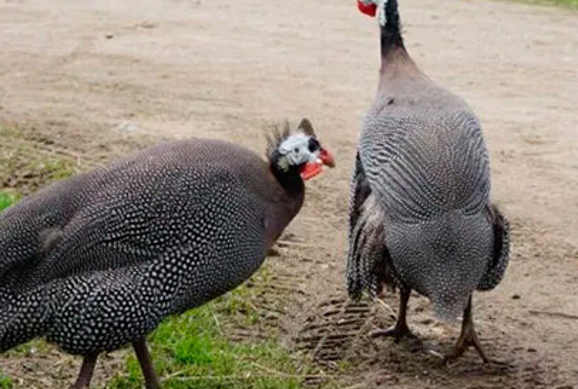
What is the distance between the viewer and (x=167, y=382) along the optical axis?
14.0 ft

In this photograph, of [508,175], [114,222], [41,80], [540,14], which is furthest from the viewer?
[540,14]

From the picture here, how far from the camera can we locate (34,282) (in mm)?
3898

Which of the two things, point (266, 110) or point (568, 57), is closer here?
point (266, 110)

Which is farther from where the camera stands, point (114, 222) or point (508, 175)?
point (508, 175)

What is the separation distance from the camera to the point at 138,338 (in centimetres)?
394

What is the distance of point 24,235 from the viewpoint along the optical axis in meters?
3.92

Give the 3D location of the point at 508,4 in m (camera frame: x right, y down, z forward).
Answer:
(1.45, -1.25, 10.40)

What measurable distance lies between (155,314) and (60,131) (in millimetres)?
2864

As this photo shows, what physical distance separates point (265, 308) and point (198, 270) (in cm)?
89

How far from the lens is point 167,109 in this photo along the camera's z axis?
7055 mm

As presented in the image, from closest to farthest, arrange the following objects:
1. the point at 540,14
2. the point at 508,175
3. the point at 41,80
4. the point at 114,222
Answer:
the point at 114,222, the point at 508,175, the point at 41,80, the point at 540,14

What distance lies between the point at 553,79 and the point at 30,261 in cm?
450

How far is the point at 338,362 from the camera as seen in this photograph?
4.46 metres

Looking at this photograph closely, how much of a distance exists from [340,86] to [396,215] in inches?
135

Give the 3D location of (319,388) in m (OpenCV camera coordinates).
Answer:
(0.08, 0.52, 4.25)

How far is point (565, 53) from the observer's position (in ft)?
28.1

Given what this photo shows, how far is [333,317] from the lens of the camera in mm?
4809

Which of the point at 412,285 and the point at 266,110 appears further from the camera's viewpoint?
the point at 266,110

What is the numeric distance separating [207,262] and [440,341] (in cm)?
100

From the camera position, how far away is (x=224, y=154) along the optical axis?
4178mm

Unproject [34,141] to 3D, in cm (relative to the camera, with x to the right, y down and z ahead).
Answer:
(-104, -22, 646)

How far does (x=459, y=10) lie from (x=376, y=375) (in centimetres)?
594
